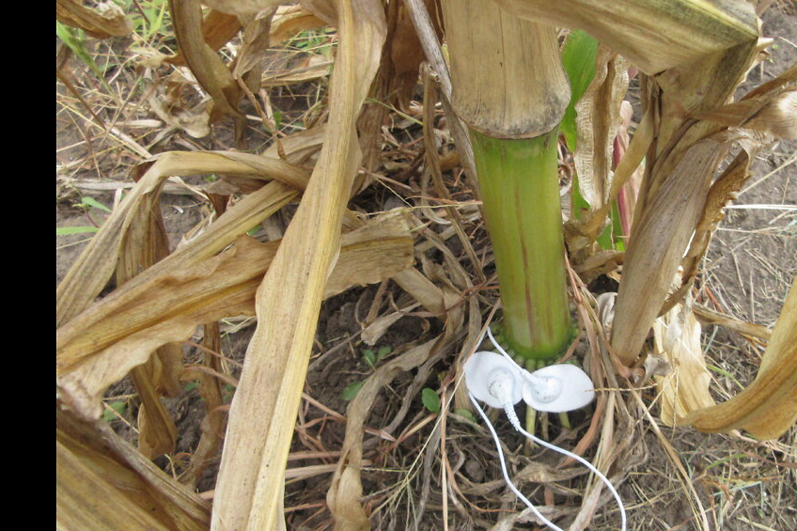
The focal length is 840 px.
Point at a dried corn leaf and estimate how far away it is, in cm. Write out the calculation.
Pixel: (201, 304)
Opposite edges: (56, 359), (405, 226)
Size in the image = √((405 - 56)² + (359 - 226)²) = 373 px
True size ≈ 11.0 cm
Distance from the camera = focal length × true size / size in the image = 840 × 11.0 / 373 = 24.8 cm
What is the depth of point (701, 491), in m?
0.394
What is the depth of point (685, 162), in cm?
27.7
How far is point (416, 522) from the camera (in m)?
0.370
